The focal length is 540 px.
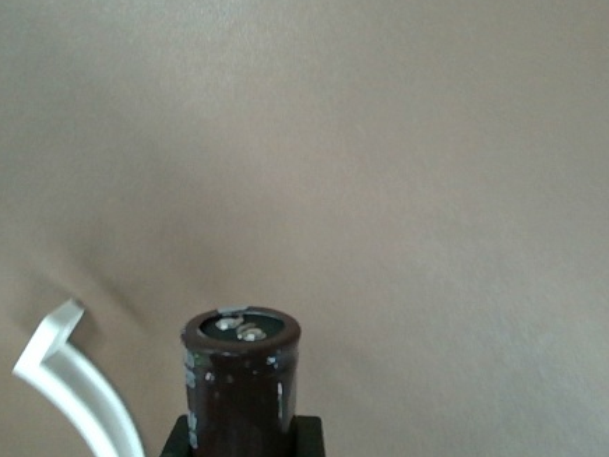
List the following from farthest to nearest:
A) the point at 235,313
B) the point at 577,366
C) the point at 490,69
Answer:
1. the point at 577,366
2. the point at 490,69
3. the point at 235,313

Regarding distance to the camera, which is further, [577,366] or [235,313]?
[577,366]

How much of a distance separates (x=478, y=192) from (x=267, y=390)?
132 millimetres

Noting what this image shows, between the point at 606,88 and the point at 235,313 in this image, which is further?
the point at 606,88

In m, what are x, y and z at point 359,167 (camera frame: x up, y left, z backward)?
(0.024, -0.021, -0.214)

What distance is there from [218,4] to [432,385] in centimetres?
17.4

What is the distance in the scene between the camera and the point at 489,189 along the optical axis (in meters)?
0.217

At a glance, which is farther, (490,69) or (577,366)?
(577,366)

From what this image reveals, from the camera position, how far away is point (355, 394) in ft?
0.752

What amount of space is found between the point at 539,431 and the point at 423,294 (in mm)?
82

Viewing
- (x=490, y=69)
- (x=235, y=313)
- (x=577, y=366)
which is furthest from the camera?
(x=577, y=366)

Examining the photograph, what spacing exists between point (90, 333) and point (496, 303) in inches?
6.68

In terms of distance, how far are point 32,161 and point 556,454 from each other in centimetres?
25.4

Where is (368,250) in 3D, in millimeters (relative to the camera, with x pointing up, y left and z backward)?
(-9, -25, -219)

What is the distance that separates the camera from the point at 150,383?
0.742 ft

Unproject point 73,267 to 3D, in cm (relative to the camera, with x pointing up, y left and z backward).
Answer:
(-1.6, 9.5, -21.7)

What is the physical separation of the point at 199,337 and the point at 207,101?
110 millimetres

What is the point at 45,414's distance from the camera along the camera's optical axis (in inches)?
8.97

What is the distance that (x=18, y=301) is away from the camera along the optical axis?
0.219 metres

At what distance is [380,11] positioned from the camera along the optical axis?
205 mm

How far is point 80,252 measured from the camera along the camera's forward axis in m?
0.216

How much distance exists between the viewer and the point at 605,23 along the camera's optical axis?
20.8 centimetres

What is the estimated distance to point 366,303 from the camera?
0.223 meters
